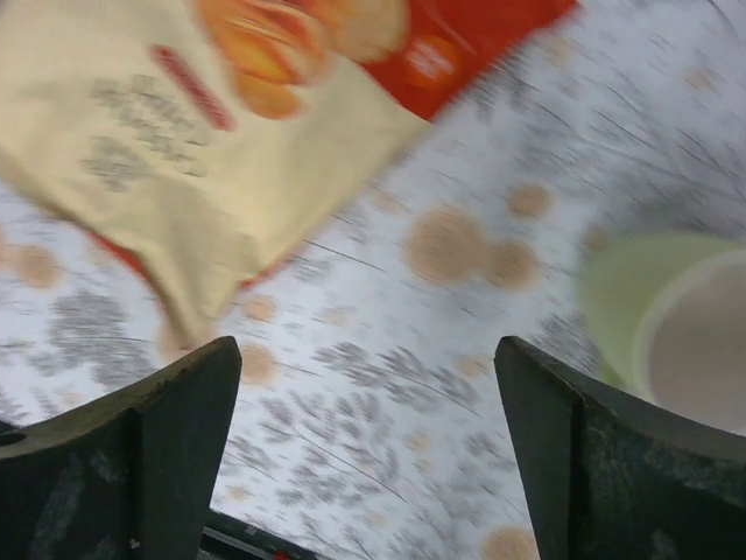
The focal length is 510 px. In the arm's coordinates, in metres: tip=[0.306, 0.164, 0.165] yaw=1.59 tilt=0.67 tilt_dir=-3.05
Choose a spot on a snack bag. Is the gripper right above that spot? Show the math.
Snack bag: at (191, 121)
Going straight down, the gripper lands at: (384, 262)
Offset right in the image ≈ -0.100 m
Offset up in the image ≈ 0.078 m
Image right, in the arm's axes = (cos(yaw), sin(yaw)) = (cos(1.59), sin(1.59)) = (-0.019, 1.000)
Image up, in the arm's axes = (-sin(yaw), cos(yaw)) = (-1.000, -0.019)
Move = offset right * image right + offset up * image up = -0.100 * (-0.019, 1.000) + 0.078 * (-1.000, -0.019) = (-0.076, -0.101) m
New position = tip + move = (0.306, 0.164) + (-0.076, -0.101) = (0.230, 0.063) m
Length of the move = sqrt((-0.076)^2 + (-0.101)^2) = 0.126 m
Lined up (within 0.02 m)? 0.126 >= 0.02, so no
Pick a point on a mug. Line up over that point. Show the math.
Mug: at (719, 323)
Going straight down, the gripper lands at: (384, 262)
Offset right in the image ≈ 0.177 m
Offset up in the image ≈ -0.025 m
Image right, in the arm's axes = (cos(yaw), sin(yaw)) = (cos(1.59), sin(1.59)) = (-0.019, 1.000)
Image up, in the arm's axes = (-sin(yaw), cos(yaw)) = (-1.000, -0.019)
Move = offset right * image right + offset up * image up = 0.177 * (-0.019, 1.000) + (-0.025) * (-1.000, -0.019) = (0.022, 0.177) m
New position = tip + move = (0.306, 0.164) + (0.022, 0.177) = (0.328, 0.341) m
Length of the move = sqrt(0.022^2 + 0.177^2) = 0.178 m
Lined up before the move (within 0.02 m)? 0.178 >= 0.02, so no
